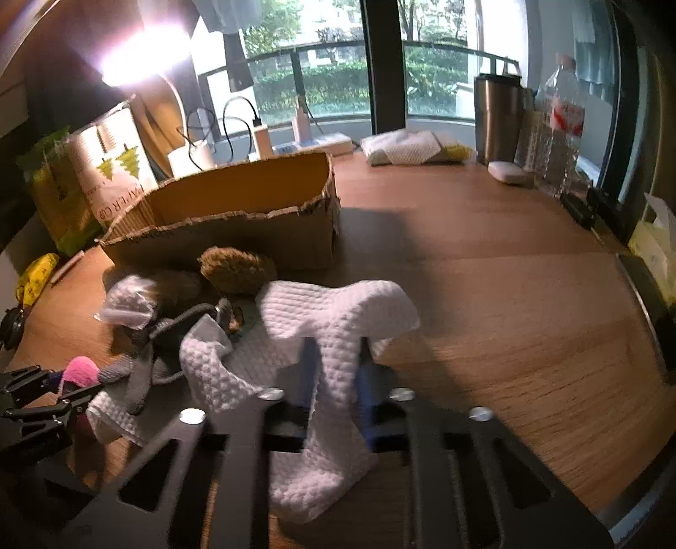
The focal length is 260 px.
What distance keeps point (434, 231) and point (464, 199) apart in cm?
8.7

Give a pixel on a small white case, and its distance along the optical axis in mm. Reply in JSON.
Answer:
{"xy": [509, 172], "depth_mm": 301}

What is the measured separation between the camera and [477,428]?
5.6 centimetres

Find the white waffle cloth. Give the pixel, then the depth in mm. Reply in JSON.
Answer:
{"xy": [333, 330], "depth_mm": 110}

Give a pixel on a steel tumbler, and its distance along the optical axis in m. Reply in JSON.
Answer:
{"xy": [499, 118], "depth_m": 0.297}

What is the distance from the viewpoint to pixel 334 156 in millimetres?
441

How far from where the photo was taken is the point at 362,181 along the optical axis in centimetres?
34.8

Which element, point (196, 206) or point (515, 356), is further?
point (196, 206)

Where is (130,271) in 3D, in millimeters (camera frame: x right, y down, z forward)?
(-215, -5, 214)

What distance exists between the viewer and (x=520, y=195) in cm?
28.6

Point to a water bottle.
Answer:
(562, 126)

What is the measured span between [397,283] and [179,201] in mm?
297

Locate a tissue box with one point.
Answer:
(657, 249)

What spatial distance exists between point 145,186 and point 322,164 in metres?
0.356

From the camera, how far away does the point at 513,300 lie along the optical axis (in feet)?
0.573

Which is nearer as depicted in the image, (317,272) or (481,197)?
(317,272)

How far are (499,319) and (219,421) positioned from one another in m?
0.190

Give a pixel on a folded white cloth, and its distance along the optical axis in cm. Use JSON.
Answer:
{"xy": [405, 148], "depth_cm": 36.6}

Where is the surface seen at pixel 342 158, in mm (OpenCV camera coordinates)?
(14, -210, 430)

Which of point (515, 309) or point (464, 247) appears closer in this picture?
point (515, 309)

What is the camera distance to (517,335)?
154mm

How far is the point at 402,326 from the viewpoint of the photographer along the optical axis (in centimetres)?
13.6

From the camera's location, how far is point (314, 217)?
181 millimetres
